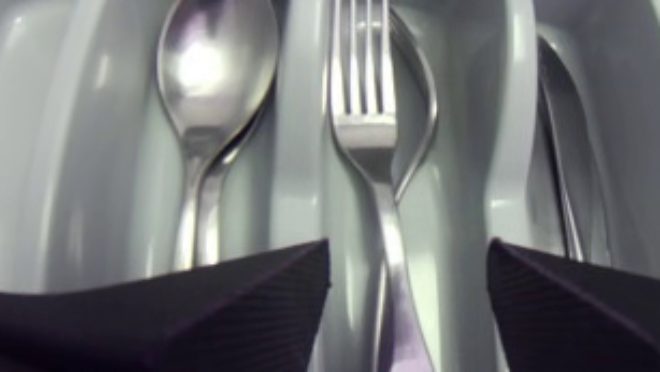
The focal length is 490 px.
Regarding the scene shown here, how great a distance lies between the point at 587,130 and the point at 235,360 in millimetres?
165

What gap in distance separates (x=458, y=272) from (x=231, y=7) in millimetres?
117

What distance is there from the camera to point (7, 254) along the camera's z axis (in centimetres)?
15.0

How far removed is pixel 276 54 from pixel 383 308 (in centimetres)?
9.1

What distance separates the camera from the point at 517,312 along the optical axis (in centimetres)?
10.3

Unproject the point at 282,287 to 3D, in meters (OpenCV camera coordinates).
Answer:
(-0.010, 0.021, 0.098)

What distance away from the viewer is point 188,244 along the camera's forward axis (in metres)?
0.15

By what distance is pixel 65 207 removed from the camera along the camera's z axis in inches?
4.39

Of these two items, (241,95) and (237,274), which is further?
(241,95)

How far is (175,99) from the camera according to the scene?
15.5 cm

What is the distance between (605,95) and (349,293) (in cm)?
12.7

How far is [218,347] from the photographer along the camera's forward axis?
0.07m

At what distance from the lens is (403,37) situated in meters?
0.17

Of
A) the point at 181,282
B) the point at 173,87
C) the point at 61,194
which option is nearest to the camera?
the point at 181,282

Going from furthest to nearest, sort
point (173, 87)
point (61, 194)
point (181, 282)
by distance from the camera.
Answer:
point (173, 87), point (61, 194), point (181, 282)

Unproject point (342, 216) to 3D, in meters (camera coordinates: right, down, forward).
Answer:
(0.004, 0.010, 0.159)

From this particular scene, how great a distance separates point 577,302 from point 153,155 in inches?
5.46

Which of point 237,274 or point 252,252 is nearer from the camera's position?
point 237,274

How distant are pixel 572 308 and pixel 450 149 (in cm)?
9.4

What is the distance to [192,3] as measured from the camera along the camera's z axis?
6.18 inches

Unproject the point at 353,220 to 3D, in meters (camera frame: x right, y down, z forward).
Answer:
(0.008, 0.011, 0.159)

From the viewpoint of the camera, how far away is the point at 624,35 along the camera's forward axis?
159 millimetres
